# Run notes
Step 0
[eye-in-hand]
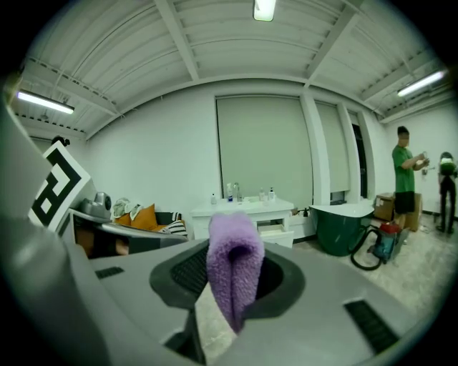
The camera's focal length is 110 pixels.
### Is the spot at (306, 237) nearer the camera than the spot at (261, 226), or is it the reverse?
spot at (261, 226)

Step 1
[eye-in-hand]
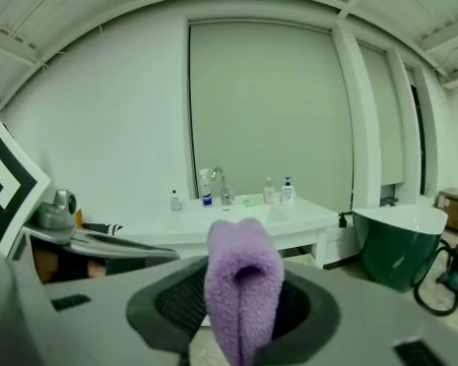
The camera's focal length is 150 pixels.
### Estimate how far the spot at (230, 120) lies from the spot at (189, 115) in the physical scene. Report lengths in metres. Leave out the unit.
0.32

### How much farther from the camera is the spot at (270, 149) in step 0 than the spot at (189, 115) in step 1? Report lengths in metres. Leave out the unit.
0.43

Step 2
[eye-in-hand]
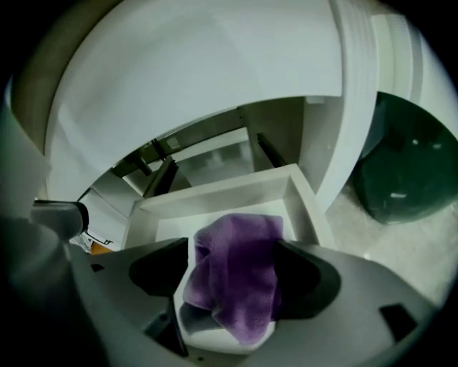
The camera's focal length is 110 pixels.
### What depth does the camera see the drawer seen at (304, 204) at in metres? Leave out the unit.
0.09

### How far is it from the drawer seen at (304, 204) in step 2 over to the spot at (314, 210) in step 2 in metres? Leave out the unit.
0.01

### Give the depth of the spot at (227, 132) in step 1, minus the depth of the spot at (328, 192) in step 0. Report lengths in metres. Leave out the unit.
-0.23

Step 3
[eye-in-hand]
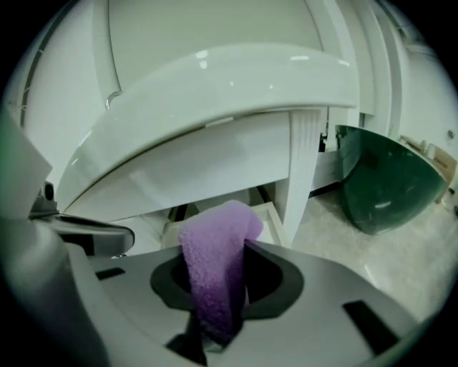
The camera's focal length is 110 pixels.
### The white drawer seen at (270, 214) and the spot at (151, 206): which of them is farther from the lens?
white drawer seen at (270, 214)

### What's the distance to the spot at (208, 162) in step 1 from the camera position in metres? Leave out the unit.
1.15

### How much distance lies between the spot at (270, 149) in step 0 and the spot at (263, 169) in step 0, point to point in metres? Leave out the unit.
0.32

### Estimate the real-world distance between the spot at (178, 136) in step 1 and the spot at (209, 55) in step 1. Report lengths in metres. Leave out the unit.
0.79

